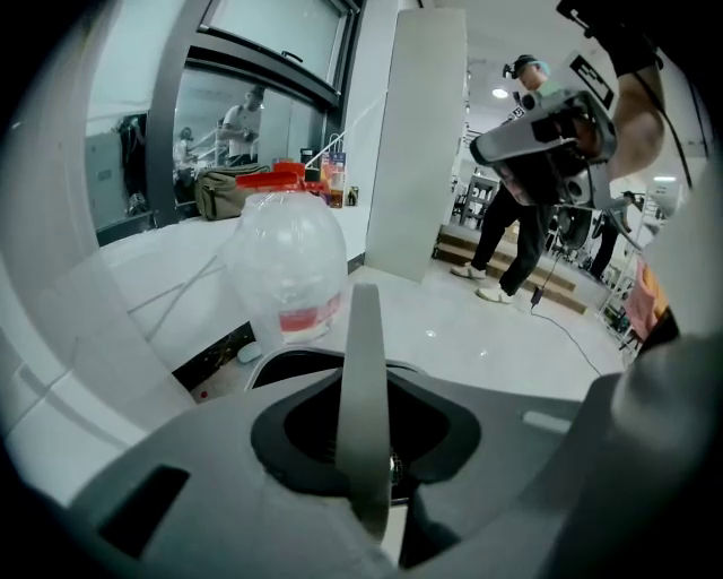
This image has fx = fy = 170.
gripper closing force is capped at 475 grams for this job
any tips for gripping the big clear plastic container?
grip gently, don't squeeze it
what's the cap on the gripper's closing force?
475 grams
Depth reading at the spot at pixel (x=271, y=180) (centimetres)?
I'd say 21.6 cm.
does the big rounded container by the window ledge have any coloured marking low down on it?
yes, there's a red patch near the bottom of its clear, whitish body.
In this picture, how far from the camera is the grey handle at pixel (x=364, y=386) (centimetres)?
About 8.8 cm.
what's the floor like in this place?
pale, shiny and smooth
